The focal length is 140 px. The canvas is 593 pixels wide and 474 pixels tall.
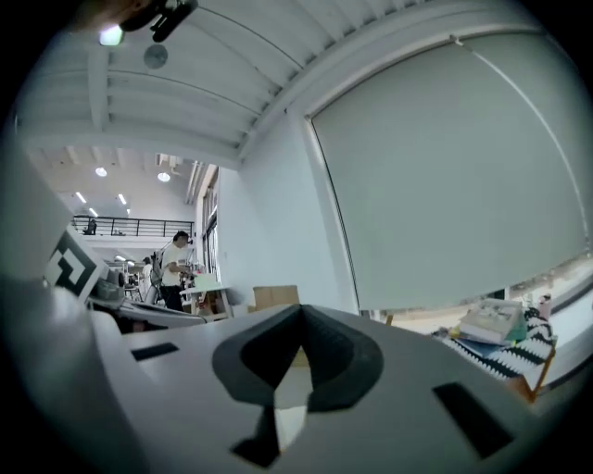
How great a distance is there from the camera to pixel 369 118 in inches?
32.77

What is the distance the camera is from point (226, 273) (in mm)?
2156

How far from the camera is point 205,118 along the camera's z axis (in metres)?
1.20

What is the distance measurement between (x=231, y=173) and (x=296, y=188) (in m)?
1.75

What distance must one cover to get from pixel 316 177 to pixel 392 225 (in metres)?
0.61

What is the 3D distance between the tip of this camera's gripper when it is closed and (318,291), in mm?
861

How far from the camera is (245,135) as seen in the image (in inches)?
64.32

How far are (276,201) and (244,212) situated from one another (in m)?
0.69

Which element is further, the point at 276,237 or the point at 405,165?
the point at 276,237

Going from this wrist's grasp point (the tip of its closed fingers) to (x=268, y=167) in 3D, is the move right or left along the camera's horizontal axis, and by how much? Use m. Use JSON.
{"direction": "left", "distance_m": 0.328}

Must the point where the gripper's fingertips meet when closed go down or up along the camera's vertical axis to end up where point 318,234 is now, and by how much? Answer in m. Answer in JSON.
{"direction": "up", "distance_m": 0.064}

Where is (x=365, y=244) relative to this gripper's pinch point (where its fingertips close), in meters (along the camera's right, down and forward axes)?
(0.449, 0.005, 0.786)

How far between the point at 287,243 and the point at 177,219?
627.0 cm

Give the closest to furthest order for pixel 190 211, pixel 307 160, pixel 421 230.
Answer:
1. pixel 421 230
2. pixel 307 160
3. pixel 190 211

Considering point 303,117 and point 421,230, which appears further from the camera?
point 303,117

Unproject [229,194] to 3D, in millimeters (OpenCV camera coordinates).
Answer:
(-1195, -703, 2167)

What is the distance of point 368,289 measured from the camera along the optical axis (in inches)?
33.91

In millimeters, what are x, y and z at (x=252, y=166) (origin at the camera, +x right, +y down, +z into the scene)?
(-604, -893, 1617)

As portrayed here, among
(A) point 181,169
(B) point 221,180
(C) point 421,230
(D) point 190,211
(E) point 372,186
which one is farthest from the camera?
(D) point 190,211

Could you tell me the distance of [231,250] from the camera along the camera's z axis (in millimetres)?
2023

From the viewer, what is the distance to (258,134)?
1.48 metres

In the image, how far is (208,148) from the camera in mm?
1470

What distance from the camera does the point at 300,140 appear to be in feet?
3.42

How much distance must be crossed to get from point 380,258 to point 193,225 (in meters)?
6.80

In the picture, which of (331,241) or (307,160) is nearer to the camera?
(331,241)

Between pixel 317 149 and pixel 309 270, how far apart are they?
103.8 cm

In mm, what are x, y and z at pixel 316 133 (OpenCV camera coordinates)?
(161, -1011, 1190)
